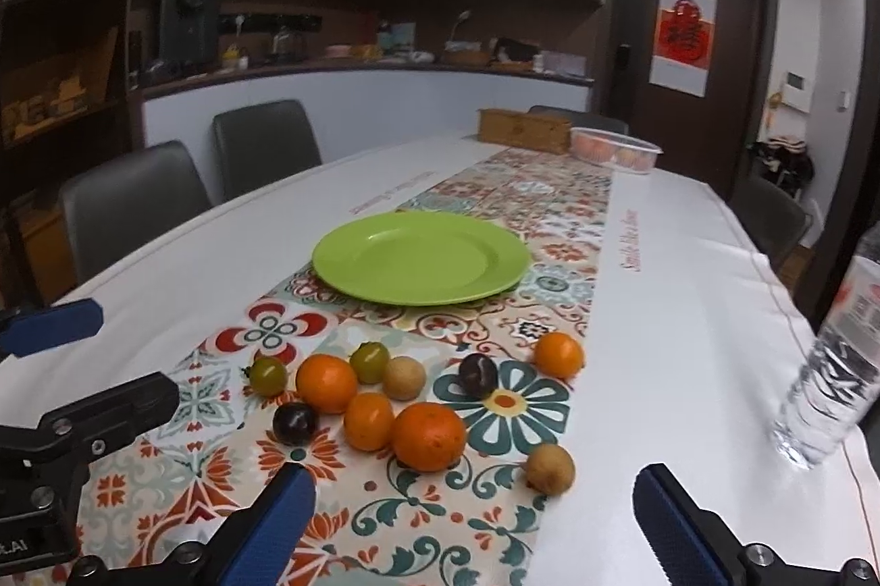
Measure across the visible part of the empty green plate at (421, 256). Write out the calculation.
True size ≈ 21.9 cm
Edges: (311, 258), (531, 258)
Size in the image = 531 - 311 = 220 px
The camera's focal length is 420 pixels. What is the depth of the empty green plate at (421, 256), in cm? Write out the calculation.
Depth = focal length × true size / size in the image = 420 × 21.9 / 220 = 41.8 cm
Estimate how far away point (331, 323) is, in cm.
32.9
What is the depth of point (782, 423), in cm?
24.5
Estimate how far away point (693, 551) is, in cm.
7.3
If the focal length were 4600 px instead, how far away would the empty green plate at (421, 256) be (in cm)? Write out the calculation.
Depth = focal length × true size / size in the image = 4600 × 21.9 / 220 = 457.9 cm
